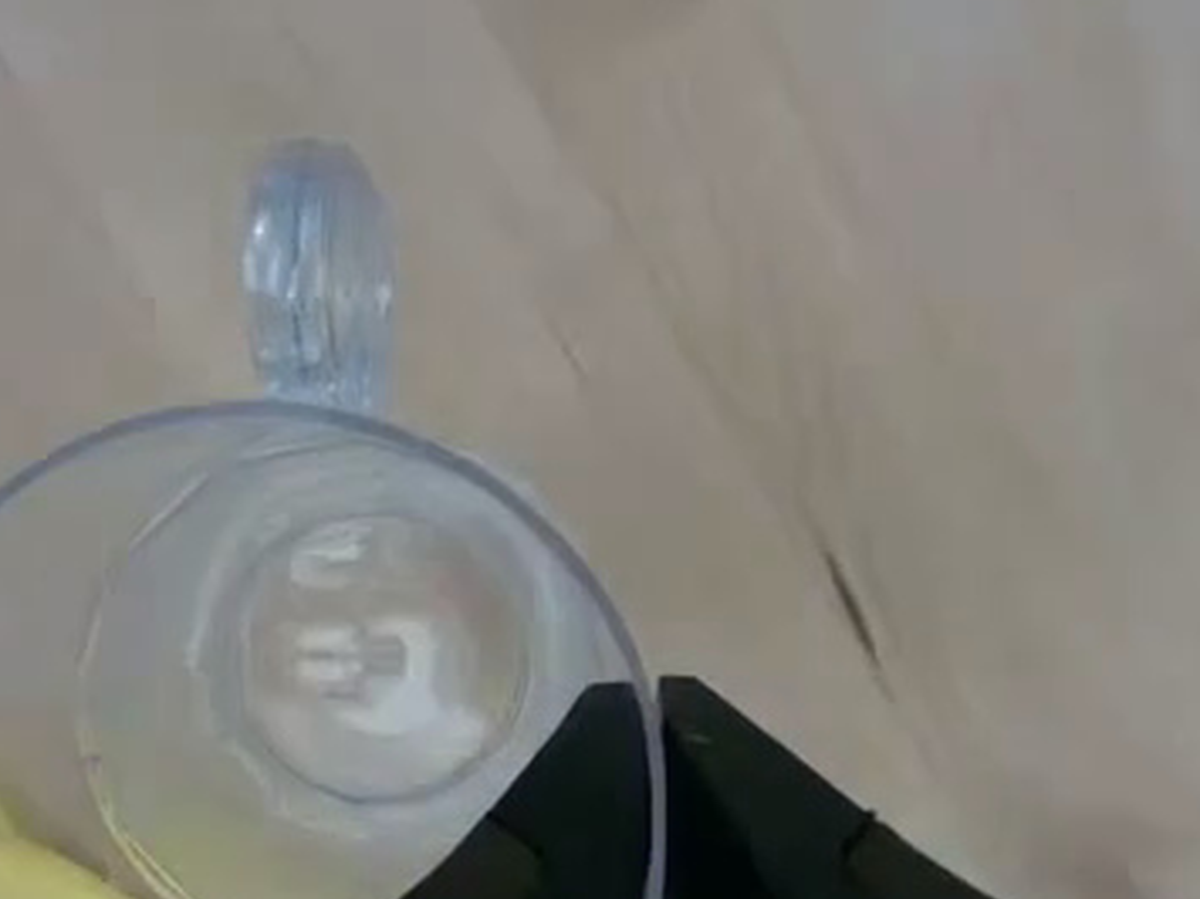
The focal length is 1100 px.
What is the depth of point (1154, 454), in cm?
21.5
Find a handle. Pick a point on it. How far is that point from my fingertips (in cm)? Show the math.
Where the fingertips would meet: pixel (645, 729), depth ≈ 11.0 cm
Handle: pixel (316, 241), depth ≈ 23.9 cm
Forward = object depth - fingertip depth = 23.9 - 11.0 = 12.9 cm
Right of the fingertips ≈ -6.0 cm
Down from the fingertips ≈ -8.4 cm
Total distance = √(forward² + right² + down²) = √(12.9² + (-6.0)² + (-8.4)²) = 16.5 cm
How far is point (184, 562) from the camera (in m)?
0.250
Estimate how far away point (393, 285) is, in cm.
23.7
